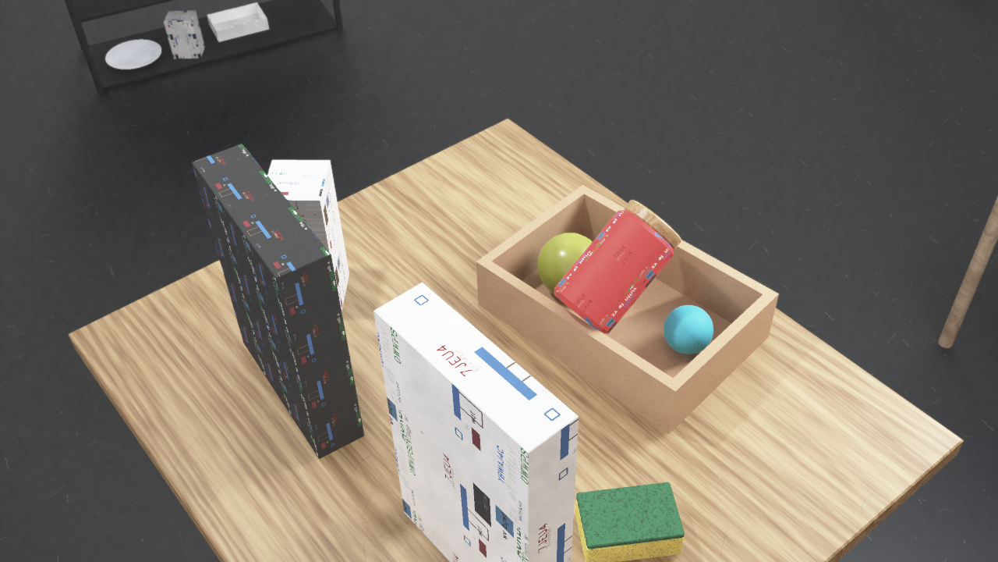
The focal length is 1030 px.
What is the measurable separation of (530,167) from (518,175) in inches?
0.98

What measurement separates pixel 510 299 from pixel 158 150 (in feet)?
5.637

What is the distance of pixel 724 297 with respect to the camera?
1.253m

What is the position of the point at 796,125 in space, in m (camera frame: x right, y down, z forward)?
(0.776, -0.406, 2.683)

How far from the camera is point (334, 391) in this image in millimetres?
1084

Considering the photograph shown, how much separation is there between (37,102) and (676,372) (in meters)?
2.273

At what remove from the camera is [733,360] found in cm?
119.5

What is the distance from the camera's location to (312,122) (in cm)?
273.8

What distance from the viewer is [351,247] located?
1.386m

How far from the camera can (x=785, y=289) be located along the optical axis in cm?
225.1

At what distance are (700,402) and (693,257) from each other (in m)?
0.183

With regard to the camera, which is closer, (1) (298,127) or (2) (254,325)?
(2) (254,325)

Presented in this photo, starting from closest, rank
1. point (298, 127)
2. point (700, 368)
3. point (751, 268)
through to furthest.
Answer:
point (700, 368) < point (751, 268) < point (298, 127)

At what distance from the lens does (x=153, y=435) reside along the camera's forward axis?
45.95 inches

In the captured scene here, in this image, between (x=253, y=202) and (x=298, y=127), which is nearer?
(x=253, y=202)

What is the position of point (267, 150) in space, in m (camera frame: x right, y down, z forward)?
(-0.597, -0.337, 2.654)

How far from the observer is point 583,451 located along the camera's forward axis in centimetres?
113.8
